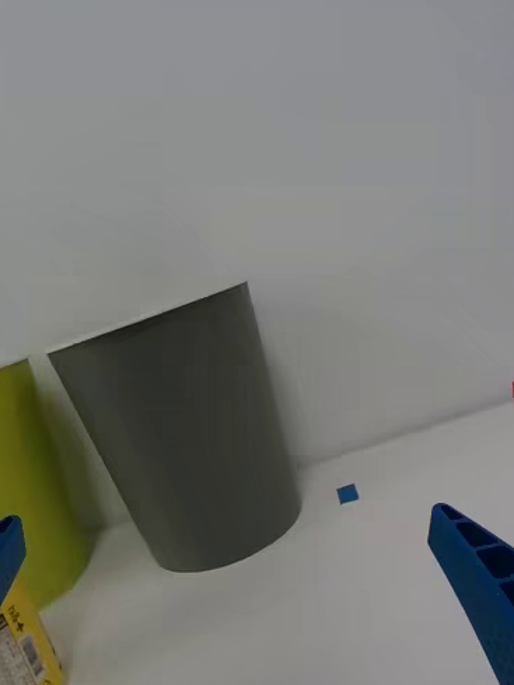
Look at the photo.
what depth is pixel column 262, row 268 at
0.615 metres
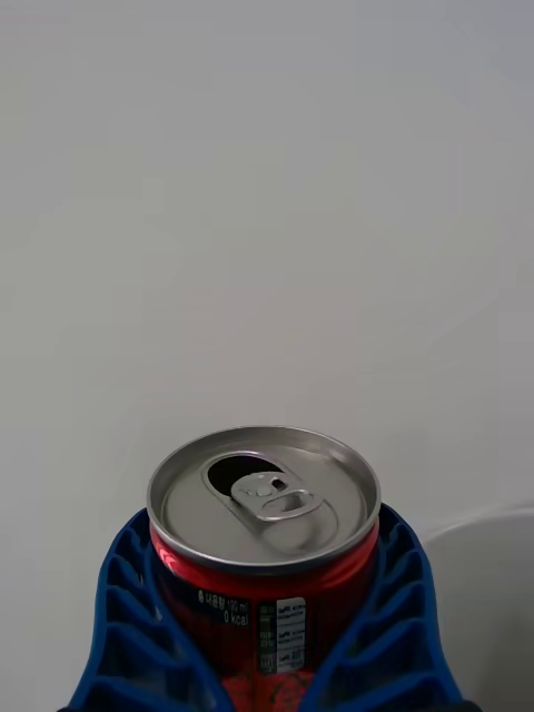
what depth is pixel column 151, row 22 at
0.297 metres
